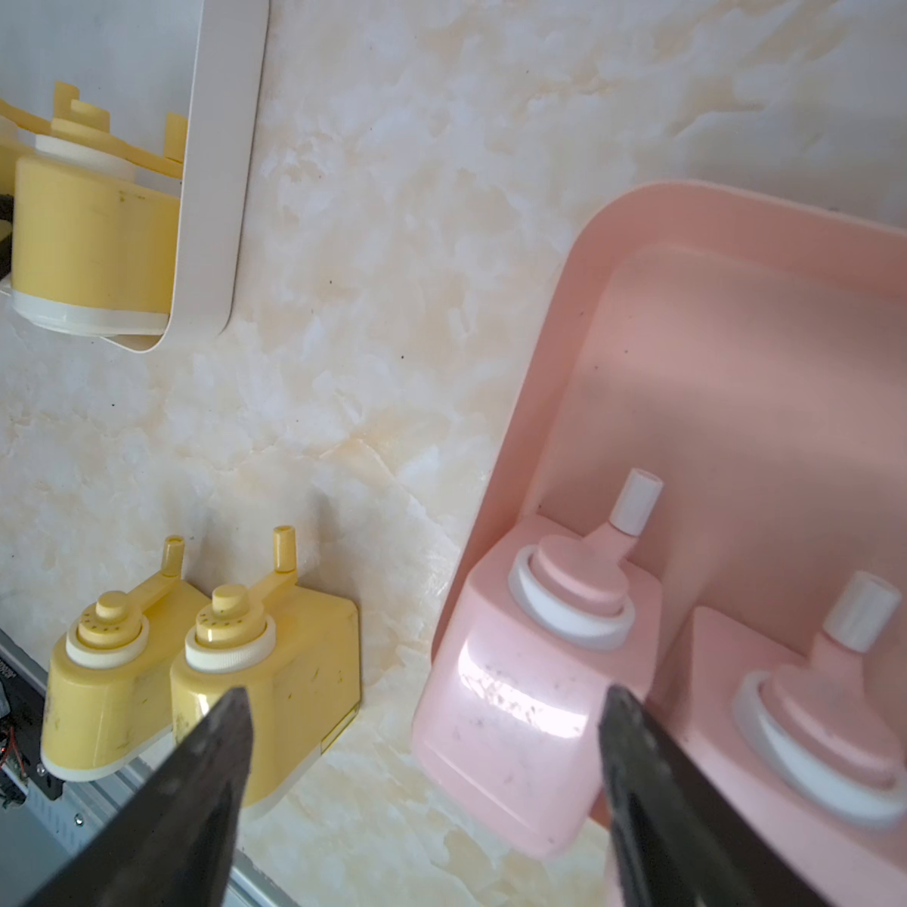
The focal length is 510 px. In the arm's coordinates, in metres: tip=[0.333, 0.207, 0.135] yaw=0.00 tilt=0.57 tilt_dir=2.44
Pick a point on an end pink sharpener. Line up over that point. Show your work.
End pink sharpener: pixel (533, 668)
Where the gripper would land: (502, 623)
Error right in the image ≈ 0.008 m
Error up in the image ≈ -0.009 m
Image right, in the arm's axes = (cos(yaw), sin(yaw)) = (cos(0.00), sin(0.00)) = (1.000, 0.000)
Image up, in the arm's axes = (-sin(yaw), cos(yaw)) = (0.000, 1.000)
Move = error right · image right + error up · image up = 0.008 · (1.000, 0.000) + (-0.009) · (0.000, 1.000) = (0.008, -0.009) m
Target = tip + move = (0.333, 0.207) + (0.008, -0.009) = (0.341, 0.198) m
Distance to move = √(0.008² + (-0.009)²) = 0.012 m
Lined up already (within 0.02 m)? 0.012 < 0.02, so yes
